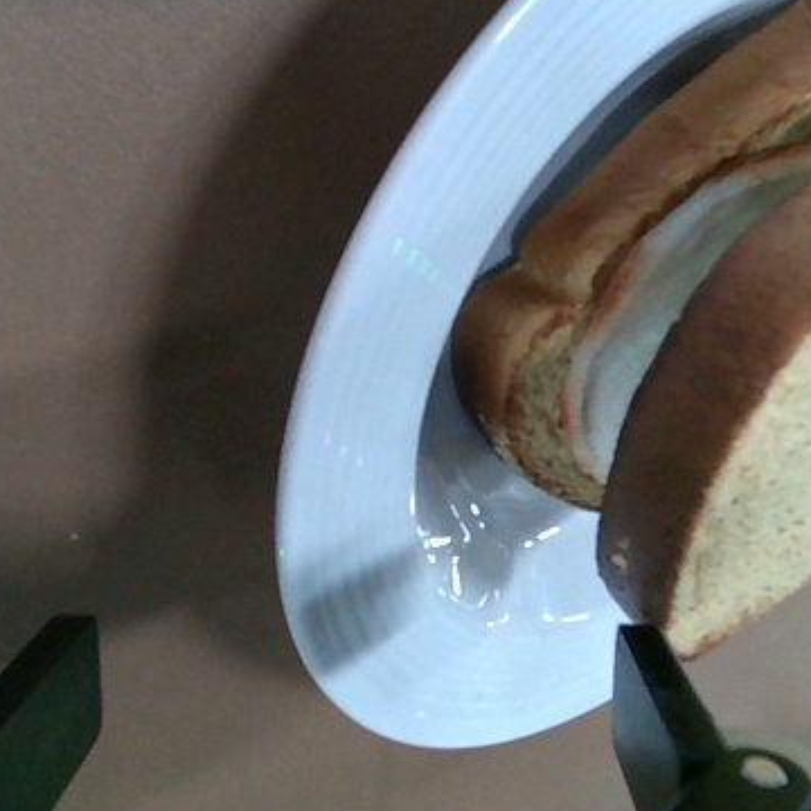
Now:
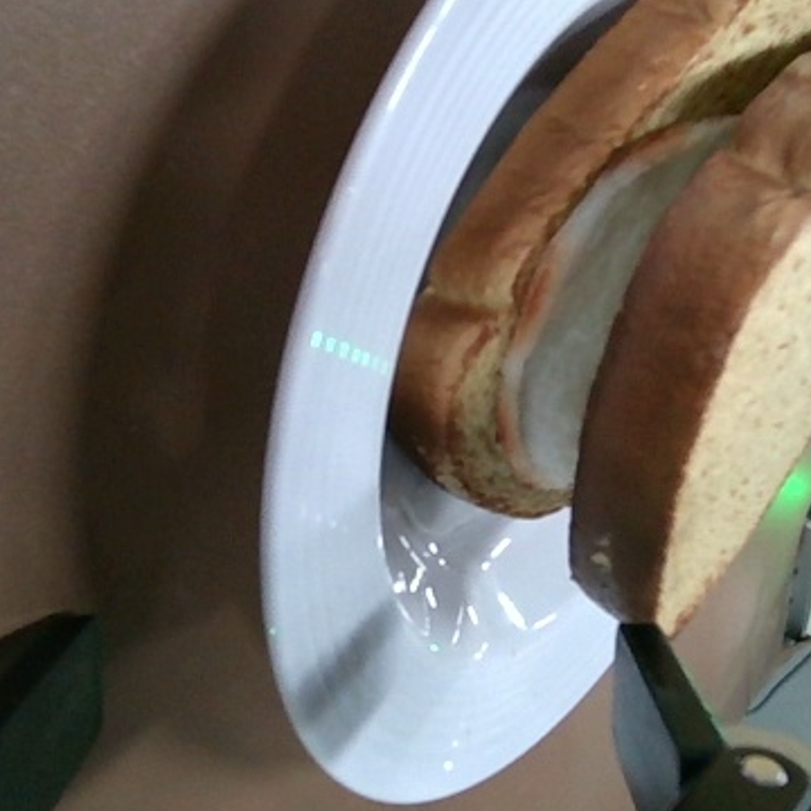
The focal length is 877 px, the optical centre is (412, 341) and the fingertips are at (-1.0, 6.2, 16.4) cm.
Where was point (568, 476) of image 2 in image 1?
[607, 475]
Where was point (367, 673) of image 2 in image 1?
[377, 612]
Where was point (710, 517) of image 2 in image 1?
[746, 548]
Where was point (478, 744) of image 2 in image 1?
[490, 710]
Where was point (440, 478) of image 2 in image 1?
[497, 449]
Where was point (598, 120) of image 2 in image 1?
[714, 126]
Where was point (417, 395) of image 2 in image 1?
[484, 364]
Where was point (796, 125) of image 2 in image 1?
out of view
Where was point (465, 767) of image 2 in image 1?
[472, 726]
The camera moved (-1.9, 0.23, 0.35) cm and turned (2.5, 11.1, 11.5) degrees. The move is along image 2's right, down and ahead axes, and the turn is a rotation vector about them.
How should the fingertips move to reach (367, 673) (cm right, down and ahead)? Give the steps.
In image 1: (377, 612)
Lens distortion: small
With the camera's turn undone = (377, 612) rotated by (-2.5, -11.1, -11.5) degrees = (264, 680)
Shift in x = 264 − 367 = -103 px
Pixels from centre = 264 − 412 = -148 px
Depth = (focal length × move right − pixels from centre × move ahead) ÷ shift = (877 × (-1.9) − (-148) × 0.35) ÷ (-103) = (-1666.3 − (-51.8)) ÷ (-103) = -1614.5 ÷ (-103) = 15.7 cm
Right of the camera = (x − centre x) × depth ÷ focal length = (367 − 412) × 15.7 ÷ 877 = -0.8 cm
Down from the camera = (y − centre y) × depth ÷ focal length = (673 − 341) × 15.7 ÷ 877 = 5.9 cm
From the fingertips = (right, down, depth) − fingertips = (-0.8, 5.9, 15.7) − (-1.0, 6.2, 16.4) = (0.2, -0.3, -0.7) cm
Between the fingers? yes
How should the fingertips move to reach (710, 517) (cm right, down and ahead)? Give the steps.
In image 1: (746, 548)
Lens distortion: small
With the camera's turn undone = (746, 548) rotated by (-2.5, -11.1, -11.5) degrees = (602, 525)
Shift in x = 602 − 710 = -108 px
Pixels from centre = 602 − 412 = 190 px
Depth = (focal length × move right − pixels from centre × move ahead) ÷ shift = (877 × (-1.9) − 190 × 0.35) ÷ (-108) = (-1666.3 − 66.5) ÷ (-108) = -1732.8 ÷ (-108) = 16.0 cm
Right of the camera = (x − centre x) × depth ÷ focal length = (710 − 412) × 16.0 ÷ 877 = 5.4 cm
Down from the camera = (y − centre y) × depth ÷ focal length = (517 − 341) × 16.0 ÷ 877 = 3.2 cm
From the fingertips = (right, down, depth) − fingertips = (5.4, 3.2, 16.0) − (-1.0, 6.2, 16.4) = (6.4, -3.0, -0.4) cm
Between the fingers? no
